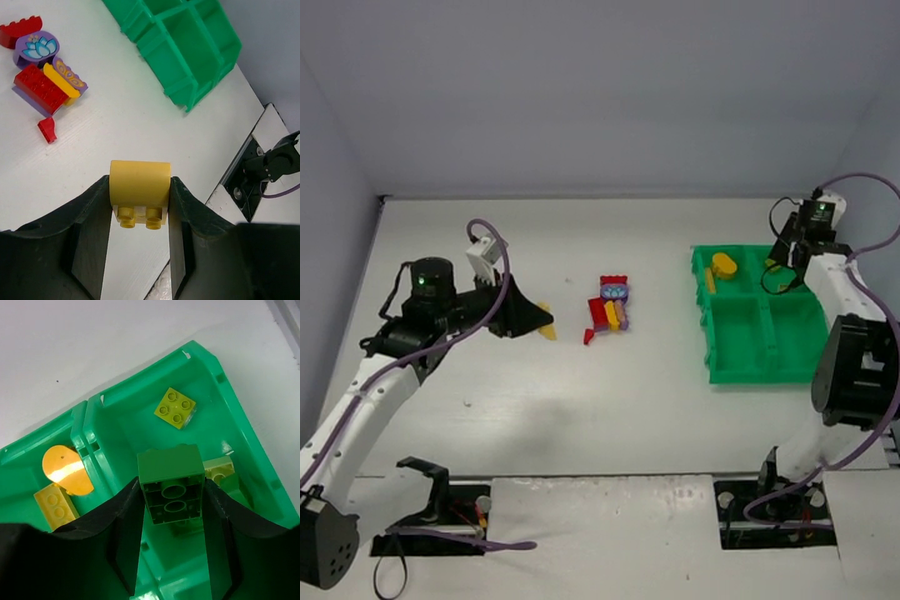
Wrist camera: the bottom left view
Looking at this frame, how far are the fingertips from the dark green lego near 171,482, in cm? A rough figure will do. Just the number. 2
